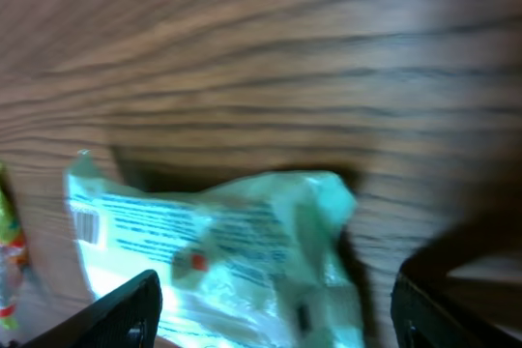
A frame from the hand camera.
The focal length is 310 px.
The teal wipes packet lies to the gripper's left.
